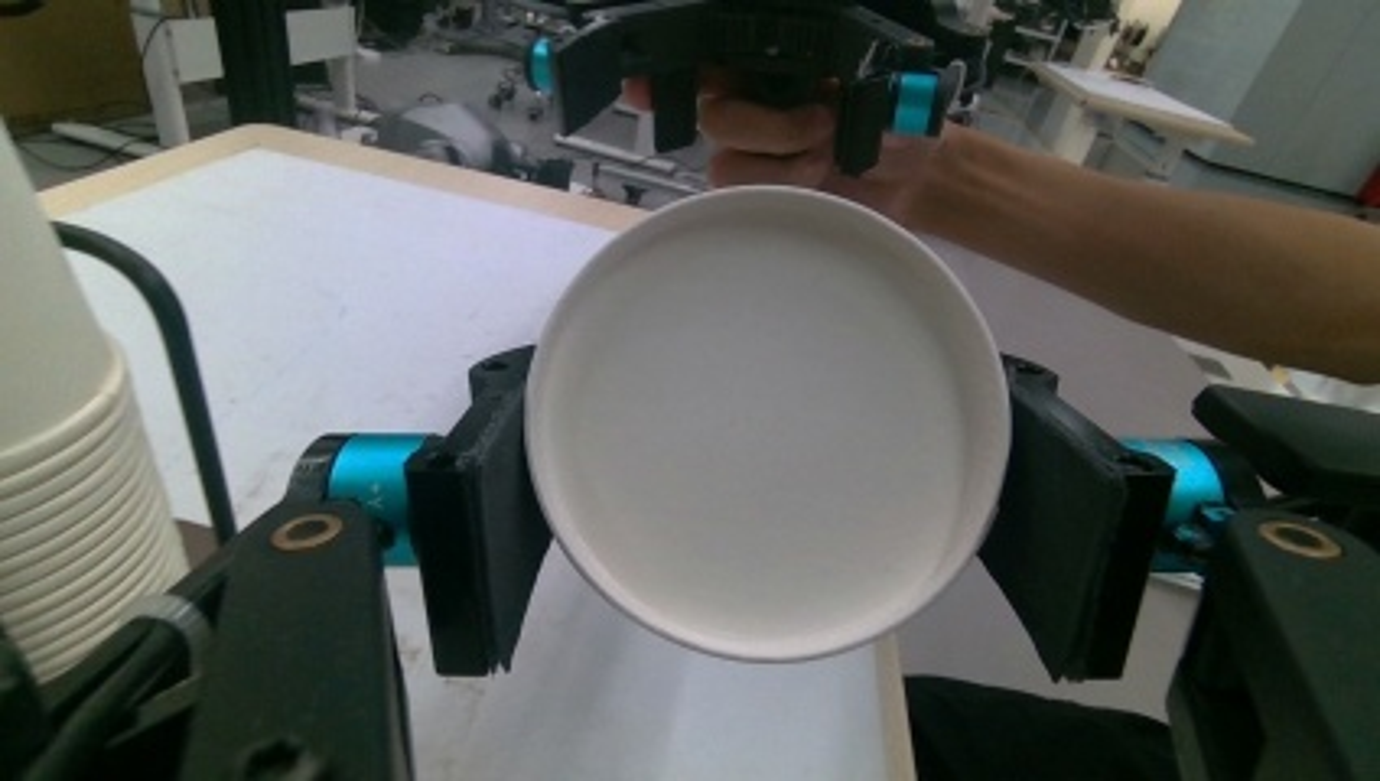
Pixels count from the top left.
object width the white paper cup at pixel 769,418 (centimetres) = 5.8
